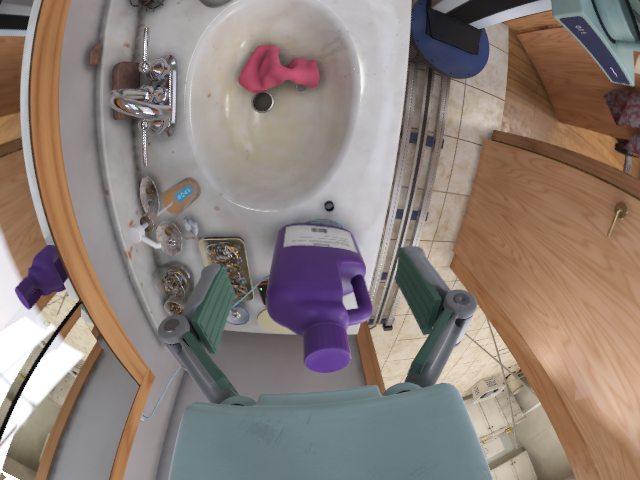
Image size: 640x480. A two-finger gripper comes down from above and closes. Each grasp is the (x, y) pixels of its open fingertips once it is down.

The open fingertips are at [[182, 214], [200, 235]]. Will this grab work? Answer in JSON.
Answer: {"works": true}

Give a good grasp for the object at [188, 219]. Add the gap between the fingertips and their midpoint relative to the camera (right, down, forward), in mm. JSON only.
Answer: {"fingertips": [[185, 231], [201, 215]], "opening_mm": 57, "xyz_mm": [-269, -35, 472]}

